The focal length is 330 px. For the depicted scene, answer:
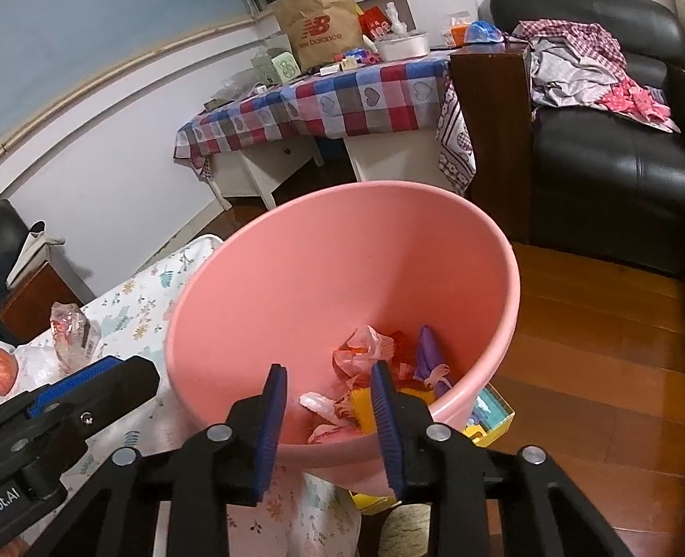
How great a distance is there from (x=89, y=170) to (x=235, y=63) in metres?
1.023

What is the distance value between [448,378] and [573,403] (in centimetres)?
45.0

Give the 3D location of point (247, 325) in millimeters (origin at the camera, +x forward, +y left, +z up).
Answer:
(267, 81, -40)

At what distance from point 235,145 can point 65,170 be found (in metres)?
0.785

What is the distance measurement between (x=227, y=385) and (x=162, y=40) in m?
1.726

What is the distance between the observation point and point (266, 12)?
140.3 centimetres

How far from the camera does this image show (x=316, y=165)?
1.707 m

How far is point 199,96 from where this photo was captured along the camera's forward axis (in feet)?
4.586

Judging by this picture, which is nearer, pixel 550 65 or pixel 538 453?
pixel 538 453

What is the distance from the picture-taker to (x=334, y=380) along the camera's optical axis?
370 millimetres

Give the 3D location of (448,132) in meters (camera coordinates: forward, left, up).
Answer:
(0.729, -0.269, 0.366)

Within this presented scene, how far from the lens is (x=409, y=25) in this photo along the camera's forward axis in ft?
3.862

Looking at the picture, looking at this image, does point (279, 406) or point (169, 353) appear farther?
point (169, 353)

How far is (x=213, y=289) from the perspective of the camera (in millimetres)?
242

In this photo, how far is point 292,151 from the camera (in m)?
1.518

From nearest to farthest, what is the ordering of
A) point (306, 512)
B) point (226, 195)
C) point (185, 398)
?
point (185, 398)
point (306, 512)
point (226, 195)

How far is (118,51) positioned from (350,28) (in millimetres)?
1052

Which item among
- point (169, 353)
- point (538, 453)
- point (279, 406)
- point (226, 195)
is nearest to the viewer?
point (538, 453)

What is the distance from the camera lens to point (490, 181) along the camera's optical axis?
2.497 feet

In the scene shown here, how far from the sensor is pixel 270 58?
3.604ft

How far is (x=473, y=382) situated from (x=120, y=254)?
160.1 centimetres

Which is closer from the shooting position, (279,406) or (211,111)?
(279,406)

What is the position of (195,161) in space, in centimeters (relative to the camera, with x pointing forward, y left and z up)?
(143.4, 72.6, 59.1)
